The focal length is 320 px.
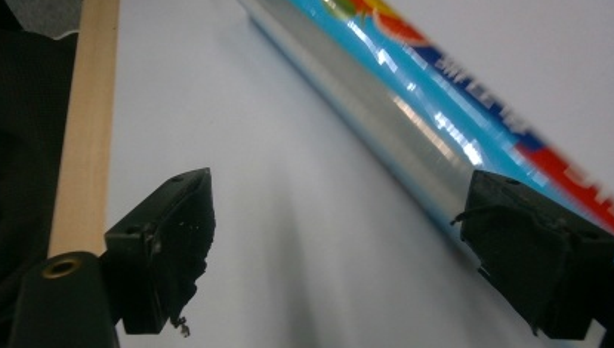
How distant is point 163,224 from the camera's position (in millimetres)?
64

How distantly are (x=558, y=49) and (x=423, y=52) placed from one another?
168 mm

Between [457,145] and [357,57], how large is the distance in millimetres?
63

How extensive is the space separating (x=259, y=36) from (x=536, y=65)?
0.662 feet

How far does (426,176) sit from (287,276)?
83 millimetres

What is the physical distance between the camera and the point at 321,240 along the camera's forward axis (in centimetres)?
17.0

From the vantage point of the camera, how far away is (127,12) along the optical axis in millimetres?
230

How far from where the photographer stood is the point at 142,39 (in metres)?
0.220

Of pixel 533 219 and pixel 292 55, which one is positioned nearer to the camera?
pixel 533 219

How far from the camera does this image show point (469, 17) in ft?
0.822

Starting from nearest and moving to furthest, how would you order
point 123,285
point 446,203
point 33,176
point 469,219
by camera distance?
point 123,285, point 469,219, point 446,203, point 33,176

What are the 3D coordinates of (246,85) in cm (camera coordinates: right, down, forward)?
(-3.9, -5.8, 20.9)

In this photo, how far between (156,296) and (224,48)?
196mm

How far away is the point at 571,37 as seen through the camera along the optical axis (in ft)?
0.813

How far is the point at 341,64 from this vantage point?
0.162 metres

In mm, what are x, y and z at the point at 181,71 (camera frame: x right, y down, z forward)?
(-83, -67, 211)

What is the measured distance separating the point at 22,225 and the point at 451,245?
23.8 centimetres

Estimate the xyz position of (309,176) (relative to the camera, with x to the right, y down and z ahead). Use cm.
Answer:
(0.2, 0.2, 18.5)

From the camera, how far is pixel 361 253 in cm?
16.9

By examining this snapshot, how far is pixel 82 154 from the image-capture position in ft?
0.648

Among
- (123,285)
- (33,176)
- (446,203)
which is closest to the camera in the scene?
(123,285)

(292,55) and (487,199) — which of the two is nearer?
(487,199)

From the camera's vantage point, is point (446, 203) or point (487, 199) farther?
point (446, 203)
